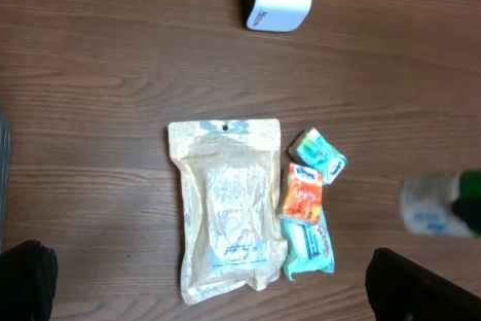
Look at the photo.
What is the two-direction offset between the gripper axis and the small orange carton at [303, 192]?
12.7 cm right, then 18.2 cm down
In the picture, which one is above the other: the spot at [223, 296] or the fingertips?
the fingertips
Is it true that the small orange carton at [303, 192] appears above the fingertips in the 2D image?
yes
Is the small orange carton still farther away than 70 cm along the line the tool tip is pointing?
no
